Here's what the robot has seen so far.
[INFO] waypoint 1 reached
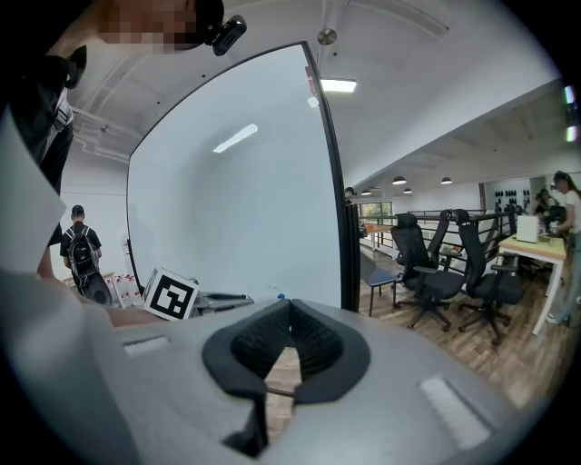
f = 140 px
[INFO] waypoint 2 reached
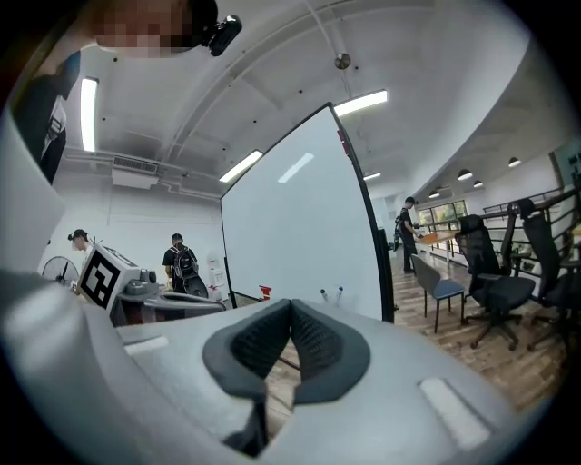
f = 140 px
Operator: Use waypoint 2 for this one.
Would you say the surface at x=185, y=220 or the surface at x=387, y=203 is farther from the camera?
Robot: the surface at x=387, y=203
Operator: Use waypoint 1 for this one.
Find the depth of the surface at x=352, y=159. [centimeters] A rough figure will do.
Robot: 356 centimetres
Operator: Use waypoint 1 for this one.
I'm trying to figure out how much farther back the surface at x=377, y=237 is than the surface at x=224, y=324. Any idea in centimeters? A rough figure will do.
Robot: 353 centimetres
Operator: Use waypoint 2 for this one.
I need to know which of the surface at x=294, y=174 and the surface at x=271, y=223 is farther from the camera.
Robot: the surface at x=271, y=223
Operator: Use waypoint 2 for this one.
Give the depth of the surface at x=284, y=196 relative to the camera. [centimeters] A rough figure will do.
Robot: 65 centimetres
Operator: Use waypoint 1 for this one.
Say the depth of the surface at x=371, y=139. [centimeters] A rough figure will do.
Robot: 272 centimetres
